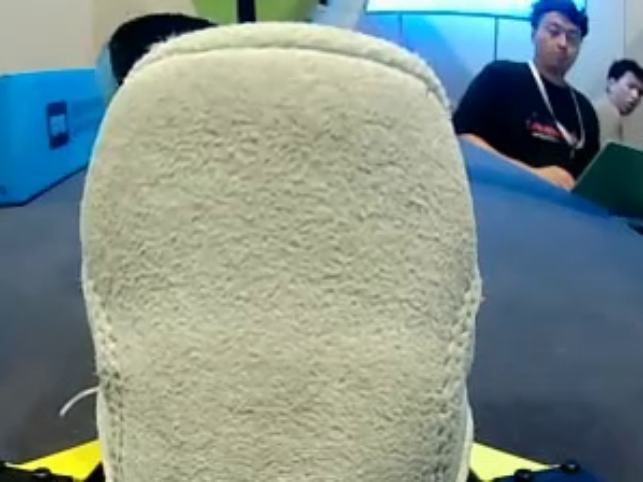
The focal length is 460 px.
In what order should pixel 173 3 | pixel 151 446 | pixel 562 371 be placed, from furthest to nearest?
1. pixel 173 3
2. pixel 562 371
3. pixel 151 446

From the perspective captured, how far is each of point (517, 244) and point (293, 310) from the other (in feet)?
1.064

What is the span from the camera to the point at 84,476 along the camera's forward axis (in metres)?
0.071

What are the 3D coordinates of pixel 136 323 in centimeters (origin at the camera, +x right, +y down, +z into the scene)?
(-2.6, 1.2, 6.0)

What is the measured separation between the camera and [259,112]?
5.9 centimetres

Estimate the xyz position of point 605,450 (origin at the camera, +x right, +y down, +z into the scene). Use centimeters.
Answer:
(11.2, 7.8, 13.8)

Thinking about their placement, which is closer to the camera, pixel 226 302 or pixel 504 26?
pixel 226 302

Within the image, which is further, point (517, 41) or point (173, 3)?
point (173, 3)

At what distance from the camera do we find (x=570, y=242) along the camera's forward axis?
353 millimetres

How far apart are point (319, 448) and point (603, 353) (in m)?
0.207

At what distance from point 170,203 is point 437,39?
2.187 meters

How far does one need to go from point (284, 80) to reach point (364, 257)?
0.086 ft

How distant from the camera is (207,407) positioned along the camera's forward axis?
59mm

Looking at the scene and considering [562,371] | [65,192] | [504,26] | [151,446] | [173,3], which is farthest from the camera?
[173,3]

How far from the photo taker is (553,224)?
0.395 metres

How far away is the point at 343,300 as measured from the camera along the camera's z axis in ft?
0.199

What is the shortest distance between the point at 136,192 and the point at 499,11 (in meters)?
1.954

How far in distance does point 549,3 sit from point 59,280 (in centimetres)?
157.7

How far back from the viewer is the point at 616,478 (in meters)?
0.124

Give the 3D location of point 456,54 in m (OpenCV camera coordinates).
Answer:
(0.643, -0.873, 1.947)

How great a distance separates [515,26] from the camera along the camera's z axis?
5.737 ft

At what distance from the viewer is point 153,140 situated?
0.193ft
